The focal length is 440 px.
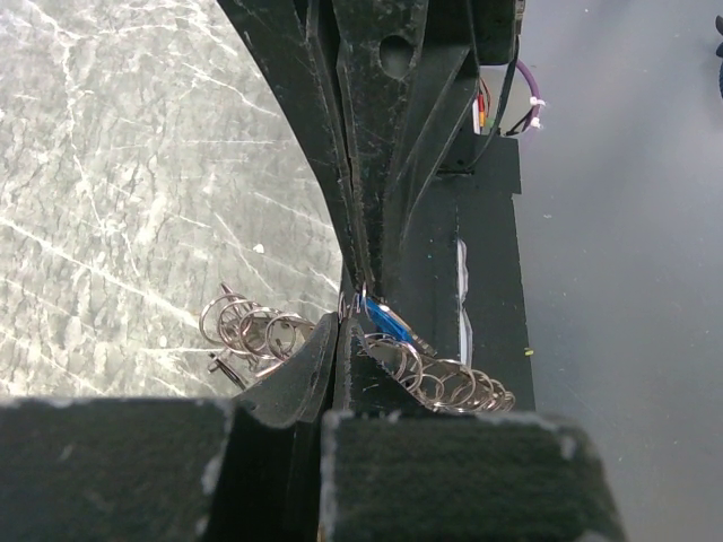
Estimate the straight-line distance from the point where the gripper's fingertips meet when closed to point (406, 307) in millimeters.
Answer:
215

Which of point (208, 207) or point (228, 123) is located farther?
point (228, 123)

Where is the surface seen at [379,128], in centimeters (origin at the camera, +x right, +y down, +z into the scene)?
(0.4, -3.4, 10.3)

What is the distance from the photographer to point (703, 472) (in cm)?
31.3

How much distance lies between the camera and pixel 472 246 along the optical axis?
382 mm

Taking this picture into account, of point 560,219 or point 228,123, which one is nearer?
point 560,219

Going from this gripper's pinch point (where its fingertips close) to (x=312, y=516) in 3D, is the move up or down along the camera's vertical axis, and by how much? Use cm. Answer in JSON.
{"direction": "down", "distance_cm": 2.2}

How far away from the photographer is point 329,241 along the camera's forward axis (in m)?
0.386

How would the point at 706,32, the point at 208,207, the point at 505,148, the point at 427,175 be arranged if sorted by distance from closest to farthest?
the point at 427,175, the point at 208,207, the point at 505,148, the point at 706,32

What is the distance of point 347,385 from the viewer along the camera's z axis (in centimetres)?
8.8

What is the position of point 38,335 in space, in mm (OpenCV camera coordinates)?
(-253, 49, 344)

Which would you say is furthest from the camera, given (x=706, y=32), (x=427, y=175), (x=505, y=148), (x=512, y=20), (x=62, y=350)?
(x=706, y=32)

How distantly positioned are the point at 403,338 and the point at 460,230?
9.78 inches

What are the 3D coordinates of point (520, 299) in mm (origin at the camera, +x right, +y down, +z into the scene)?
(132, 21, 364)

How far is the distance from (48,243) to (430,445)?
443mm

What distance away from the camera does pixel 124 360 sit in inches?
13.30

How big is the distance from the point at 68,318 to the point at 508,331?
0.352 meters

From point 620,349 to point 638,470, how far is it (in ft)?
0.290

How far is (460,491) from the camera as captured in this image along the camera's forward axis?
0.099ft

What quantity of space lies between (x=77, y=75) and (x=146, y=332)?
0.308 metres

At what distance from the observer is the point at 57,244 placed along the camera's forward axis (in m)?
0.377

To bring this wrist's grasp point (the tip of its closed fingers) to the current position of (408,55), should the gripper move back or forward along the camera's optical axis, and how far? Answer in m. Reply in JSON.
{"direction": "back", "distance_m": 0.059}

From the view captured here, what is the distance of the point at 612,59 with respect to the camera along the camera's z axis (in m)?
0.488

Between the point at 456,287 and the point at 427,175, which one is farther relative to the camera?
the point at 456,287

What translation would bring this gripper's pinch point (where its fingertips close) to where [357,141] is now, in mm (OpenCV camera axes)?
(5, -49, -43)

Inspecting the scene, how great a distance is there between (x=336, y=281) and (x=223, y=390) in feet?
0.401

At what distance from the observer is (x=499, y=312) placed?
35.8cm
